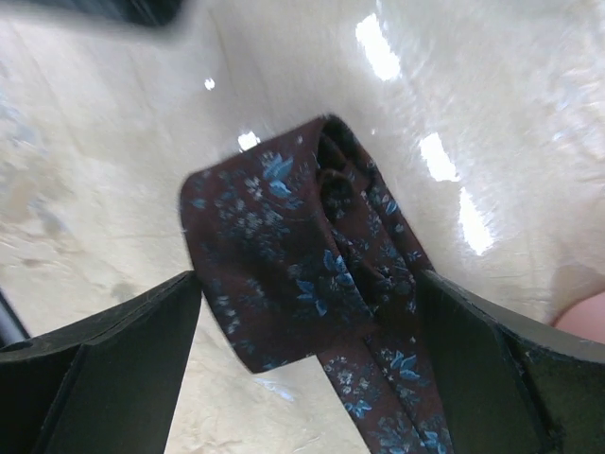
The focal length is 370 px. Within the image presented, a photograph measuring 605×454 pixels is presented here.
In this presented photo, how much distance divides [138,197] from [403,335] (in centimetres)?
14.3

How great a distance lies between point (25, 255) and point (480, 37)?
0.250 metres

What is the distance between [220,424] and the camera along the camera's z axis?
0.204 m

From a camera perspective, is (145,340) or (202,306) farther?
(202,306)

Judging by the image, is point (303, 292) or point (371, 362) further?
point (371, 362)

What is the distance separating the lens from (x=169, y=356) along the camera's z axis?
0.381ft

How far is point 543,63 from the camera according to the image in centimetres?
14.3

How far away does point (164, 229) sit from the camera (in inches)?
7.32

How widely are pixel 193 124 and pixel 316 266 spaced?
0.098m

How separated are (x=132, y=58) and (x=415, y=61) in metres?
0.128

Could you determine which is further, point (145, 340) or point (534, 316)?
point (534, 316)

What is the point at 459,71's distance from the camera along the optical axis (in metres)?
0.149

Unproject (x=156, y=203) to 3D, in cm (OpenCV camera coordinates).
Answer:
(-7.6, -1.4, 18.4)

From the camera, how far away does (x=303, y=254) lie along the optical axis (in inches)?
4.77

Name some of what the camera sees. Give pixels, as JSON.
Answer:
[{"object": "tie", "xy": [285, 256]}]

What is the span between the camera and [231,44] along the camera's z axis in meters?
0.163

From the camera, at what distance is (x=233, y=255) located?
130mm

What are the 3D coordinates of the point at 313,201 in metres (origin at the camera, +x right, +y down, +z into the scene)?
(0.001, -0.010, 0.116)
